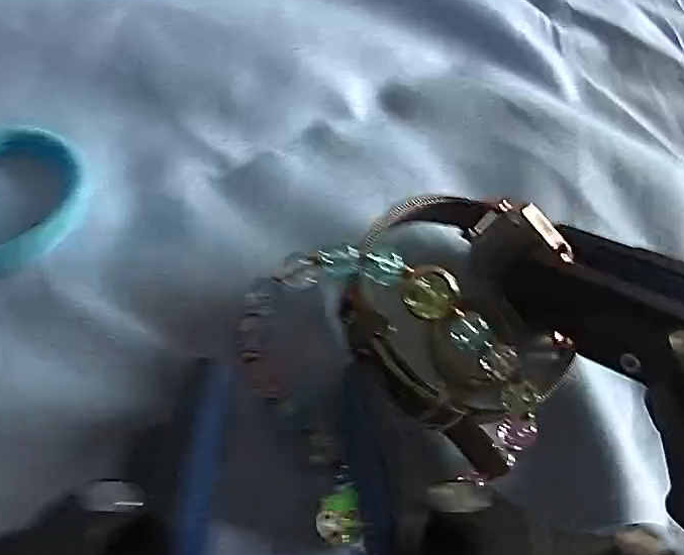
1. From where the camera stands, is the spot at (33, 371) or the spot at (628, 125) closer? Use a full sentence.
Of the spot at (33, 371) and the spot at (628, 125), the camera is closer to the spot at (33, 371).
2. Is the spot at (12, 396) nearer than 8.2 cm to the camera or not? (Y/N)
N
3. The spot at (104, 348) or the spot at (168, 533): which one is nearer the camera? Use a full sentence.
Of the spot at (104, 348) and the spot at (168, 533), nearest the camera position is the spot at (168, 533).
4. How far into the scene is the spot at (240, 516), counting from the camera? No need to be exact. Use a full sentence.
Seen from the camera, the spot at (240, 516) lies at a depth of 11 cm.
5. Does the spot at (283, 354) fall at a range of less than 7.9 cm from the camera? (Y/N)
N
